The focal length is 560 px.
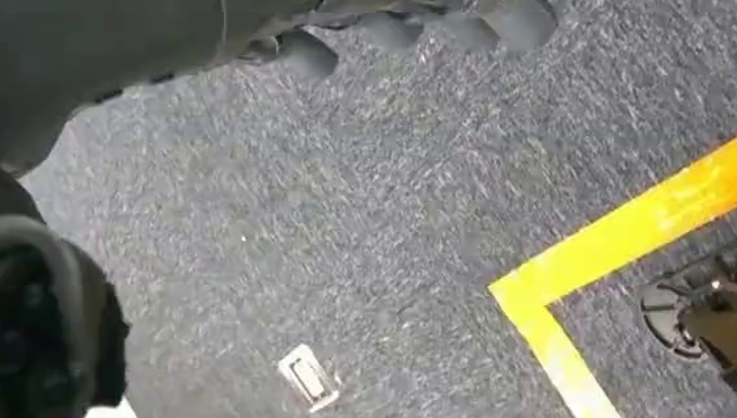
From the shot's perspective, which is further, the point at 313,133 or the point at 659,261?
the point at 313,133

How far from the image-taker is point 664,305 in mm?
540

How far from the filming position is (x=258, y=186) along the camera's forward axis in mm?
826

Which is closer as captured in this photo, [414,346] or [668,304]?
[668,304]

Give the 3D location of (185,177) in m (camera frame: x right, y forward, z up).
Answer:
(-0.284, 0.912, 0.047)

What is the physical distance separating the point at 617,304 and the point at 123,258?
870 mm

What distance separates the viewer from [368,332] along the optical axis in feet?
2.563

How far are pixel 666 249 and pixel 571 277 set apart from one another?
0.342 feet

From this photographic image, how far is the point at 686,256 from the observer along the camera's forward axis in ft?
1.711

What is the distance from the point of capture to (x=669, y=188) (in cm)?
51.7

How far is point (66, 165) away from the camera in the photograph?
109.3cm

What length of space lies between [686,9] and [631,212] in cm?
19.1

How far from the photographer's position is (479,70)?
0.601 metres

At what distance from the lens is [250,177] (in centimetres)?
83.1

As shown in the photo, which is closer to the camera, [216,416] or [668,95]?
[668,95]

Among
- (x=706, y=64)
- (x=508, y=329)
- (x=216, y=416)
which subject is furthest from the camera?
(x=216, y=416)

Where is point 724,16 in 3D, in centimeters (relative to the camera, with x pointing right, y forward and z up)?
(30.3, 46.0, 16.4)

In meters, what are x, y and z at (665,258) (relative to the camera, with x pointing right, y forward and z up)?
(0.298, 0.535, -0.050)

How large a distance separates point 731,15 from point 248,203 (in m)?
0.639

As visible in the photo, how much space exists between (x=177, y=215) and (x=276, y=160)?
25.2cm

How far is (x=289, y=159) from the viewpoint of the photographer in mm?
782

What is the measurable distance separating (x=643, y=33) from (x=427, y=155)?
26.1 cm

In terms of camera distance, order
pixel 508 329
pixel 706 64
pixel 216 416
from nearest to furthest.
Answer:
1. pixel 706 64
2. pixel 508 329
3. pixel 216 416
